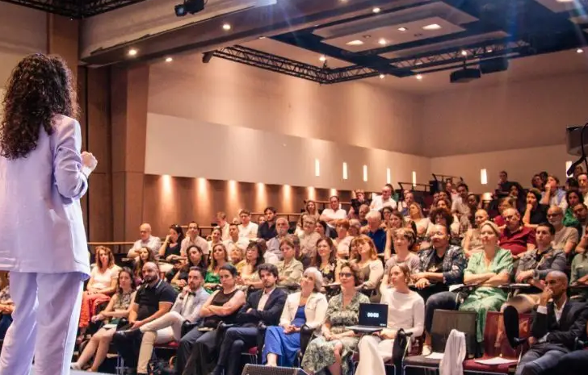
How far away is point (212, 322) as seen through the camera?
6376 mm

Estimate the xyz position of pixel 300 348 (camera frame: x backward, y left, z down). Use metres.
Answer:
(-5.81, -0.05, 1.27)

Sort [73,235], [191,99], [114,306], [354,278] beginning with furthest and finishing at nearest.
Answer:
[191,99] → [114,306] → [354,278] → [73,235]

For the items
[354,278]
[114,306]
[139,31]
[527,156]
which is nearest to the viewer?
[354,278]

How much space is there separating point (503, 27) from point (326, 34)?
308 cm

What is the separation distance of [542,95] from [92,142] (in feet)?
35.1

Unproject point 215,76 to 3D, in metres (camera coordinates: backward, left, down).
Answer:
(-14.31, 1.51, -2.14)

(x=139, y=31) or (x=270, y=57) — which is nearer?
(x=139, y=31)

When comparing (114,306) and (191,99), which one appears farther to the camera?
(191,99)

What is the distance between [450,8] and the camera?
12.4m

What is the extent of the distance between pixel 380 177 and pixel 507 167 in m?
2.92

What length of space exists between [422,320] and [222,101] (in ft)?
31.6

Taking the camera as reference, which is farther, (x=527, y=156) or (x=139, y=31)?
(x=527, y=156)

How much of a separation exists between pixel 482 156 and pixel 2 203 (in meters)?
16.2

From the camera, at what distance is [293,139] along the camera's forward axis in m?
15.4

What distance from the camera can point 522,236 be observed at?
6.95 m

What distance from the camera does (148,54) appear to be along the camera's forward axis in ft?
35.8

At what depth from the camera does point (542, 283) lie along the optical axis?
17.0 feet

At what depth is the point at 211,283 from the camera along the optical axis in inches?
299

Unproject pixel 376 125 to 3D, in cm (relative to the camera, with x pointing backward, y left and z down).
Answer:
(-1802, -199, -149)

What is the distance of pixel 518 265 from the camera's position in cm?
604

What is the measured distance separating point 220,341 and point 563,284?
9.09ft

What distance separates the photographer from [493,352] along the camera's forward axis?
5.18m
